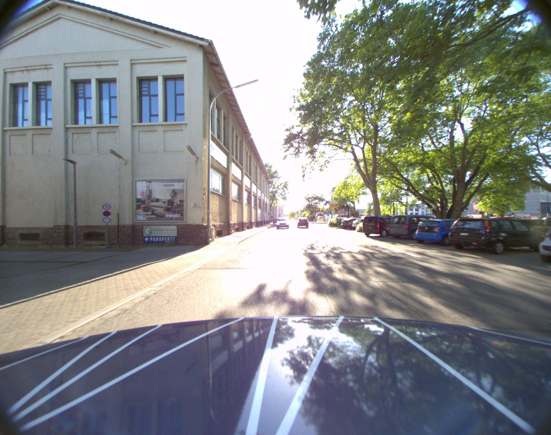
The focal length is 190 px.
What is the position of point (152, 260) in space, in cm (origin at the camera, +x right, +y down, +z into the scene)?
(-528, 174, 827)

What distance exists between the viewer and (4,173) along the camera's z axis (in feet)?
38.4

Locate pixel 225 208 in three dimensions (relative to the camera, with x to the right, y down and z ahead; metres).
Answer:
(-4.05, -0.91, 15.20)

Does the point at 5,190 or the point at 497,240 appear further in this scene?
the point at 5,190

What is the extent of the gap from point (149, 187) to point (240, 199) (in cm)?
1025

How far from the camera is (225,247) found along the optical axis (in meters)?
11.1

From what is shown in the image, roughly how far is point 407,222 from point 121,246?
1805cm

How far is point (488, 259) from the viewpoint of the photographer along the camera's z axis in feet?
25.0

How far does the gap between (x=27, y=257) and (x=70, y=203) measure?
3.49m

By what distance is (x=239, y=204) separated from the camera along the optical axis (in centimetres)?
1951

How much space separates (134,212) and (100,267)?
466 cm

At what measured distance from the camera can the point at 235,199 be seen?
18.7m

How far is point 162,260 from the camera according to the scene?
8.08m

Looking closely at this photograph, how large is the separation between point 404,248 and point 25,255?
64.2 ft

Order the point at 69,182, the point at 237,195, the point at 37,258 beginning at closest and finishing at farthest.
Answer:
the point at 37,258 → the point at 69,182 → the point at 237,195

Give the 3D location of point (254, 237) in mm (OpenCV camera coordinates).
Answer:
(-1919, 1541, 16971)

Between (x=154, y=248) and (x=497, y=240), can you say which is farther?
(x=154, y=248)

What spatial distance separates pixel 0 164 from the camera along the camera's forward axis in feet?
38.1

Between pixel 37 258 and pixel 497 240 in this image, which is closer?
pixel 497 240

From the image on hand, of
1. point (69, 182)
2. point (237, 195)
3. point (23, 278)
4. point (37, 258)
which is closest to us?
point (23, 278)

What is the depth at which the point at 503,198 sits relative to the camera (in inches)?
1539

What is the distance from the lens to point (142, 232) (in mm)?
11128

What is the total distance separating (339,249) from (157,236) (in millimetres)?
10162
